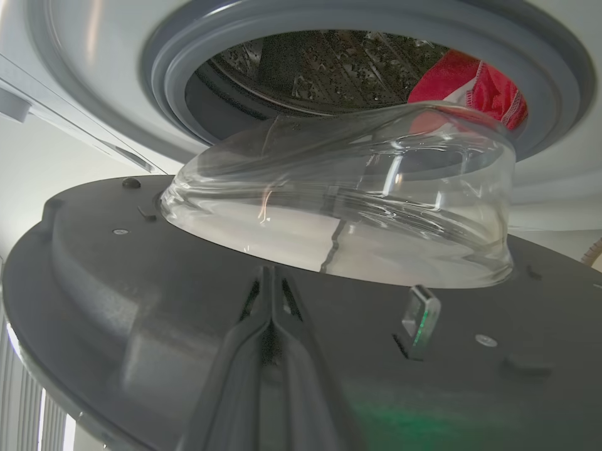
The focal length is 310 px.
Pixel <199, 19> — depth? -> Somewhere near 13.5 cm.
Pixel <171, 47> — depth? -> Somewhere near 16.0 cm.
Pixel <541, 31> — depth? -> Somewhere near 12.0 cm.
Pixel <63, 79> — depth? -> Somewhere near 18.1 cm.
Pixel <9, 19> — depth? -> Somewhere near 11.6 cm.
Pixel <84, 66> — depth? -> Somewhere near 17.6 cm.
